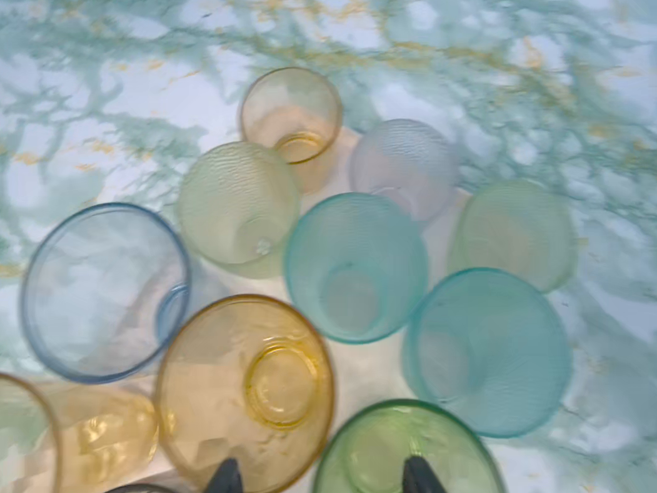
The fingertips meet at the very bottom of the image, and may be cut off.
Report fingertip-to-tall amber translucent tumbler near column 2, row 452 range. 0.176 meters
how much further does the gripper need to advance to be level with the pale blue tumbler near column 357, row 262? 0.139 meters
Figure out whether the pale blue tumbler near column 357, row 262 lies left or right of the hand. right
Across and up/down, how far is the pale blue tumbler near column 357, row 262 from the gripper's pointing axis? right: 0.022 meters, then down: 0.027 meters
